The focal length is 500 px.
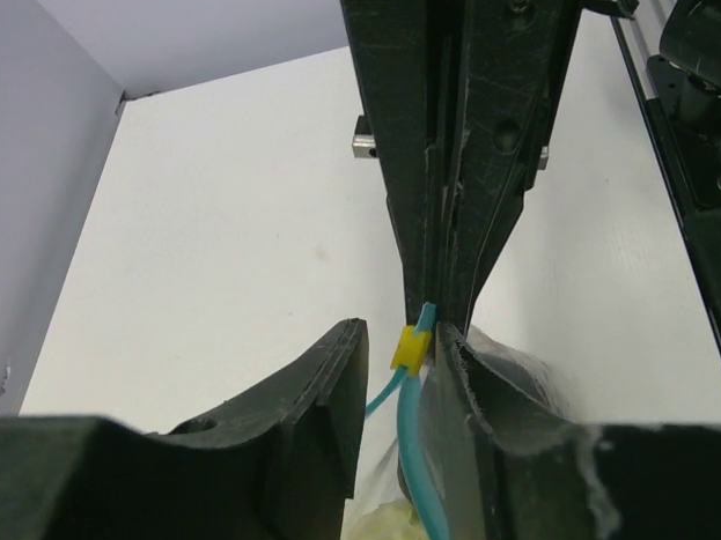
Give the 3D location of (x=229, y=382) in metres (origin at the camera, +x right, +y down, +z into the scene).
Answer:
(-0.127, 0.111, 0.511)

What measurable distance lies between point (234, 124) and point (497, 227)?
60.9cm

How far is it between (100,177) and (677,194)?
0.744 m

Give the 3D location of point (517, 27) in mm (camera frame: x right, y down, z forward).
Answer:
(40, -62, 124)

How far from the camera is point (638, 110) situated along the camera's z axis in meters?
0.494

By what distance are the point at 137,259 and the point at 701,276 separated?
610 millimetres

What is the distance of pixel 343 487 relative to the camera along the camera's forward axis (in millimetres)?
110

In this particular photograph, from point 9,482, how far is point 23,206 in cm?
76.3

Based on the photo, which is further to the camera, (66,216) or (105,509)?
(66,216)

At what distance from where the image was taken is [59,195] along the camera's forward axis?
72.8 cm

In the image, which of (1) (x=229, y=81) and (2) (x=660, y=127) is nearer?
(2) (x=660, y=127)

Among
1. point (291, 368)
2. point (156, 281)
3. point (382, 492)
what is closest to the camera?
point (291, 368)

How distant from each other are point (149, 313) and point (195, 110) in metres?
0.319

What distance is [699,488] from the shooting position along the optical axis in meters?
0.028

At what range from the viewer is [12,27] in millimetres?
696

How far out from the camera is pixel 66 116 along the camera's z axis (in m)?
0.756

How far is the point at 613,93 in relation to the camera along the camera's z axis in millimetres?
514

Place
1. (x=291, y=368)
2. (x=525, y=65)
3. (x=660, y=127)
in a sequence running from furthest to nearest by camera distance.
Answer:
(x=660, y=127) > (x=525, y=65) > (x=291, y=368)

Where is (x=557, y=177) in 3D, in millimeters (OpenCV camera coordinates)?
(199, -94, 490)

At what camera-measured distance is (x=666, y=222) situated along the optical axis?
42.9cm

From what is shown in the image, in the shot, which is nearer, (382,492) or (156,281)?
(382,492)

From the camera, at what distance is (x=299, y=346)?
1.648 ft

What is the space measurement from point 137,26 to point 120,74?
0.351 ft
